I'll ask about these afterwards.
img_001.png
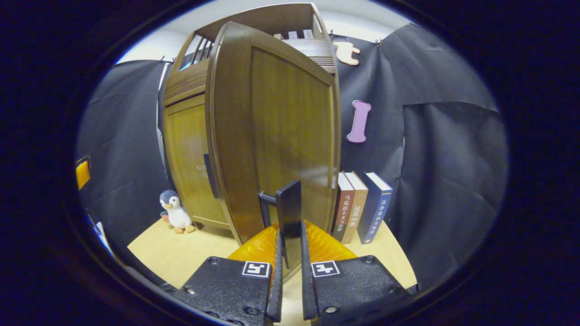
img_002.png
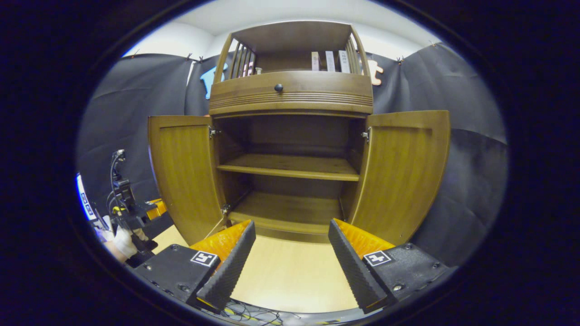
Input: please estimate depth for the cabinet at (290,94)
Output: 0.386 m
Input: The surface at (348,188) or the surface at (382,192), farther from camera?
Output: the surface at (348,188)
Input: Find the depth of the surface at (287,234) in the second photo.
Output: 0.645 m
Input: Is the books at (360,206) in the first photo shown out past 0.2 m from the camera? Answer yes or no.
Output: yes
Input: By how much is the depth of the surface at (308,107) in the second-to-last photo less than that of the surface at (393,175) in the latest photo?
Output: 0.047 m
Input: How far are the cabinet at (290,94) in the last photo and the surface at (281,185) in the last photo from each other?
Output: 0.624 m
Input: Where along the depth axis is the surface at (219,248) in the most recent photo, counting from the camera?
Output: 0.086 m
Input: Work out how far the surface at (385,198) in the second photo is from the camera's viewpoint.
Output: 0.284 m
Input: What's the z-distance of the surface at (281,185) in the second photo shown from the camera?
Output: 0.878 m
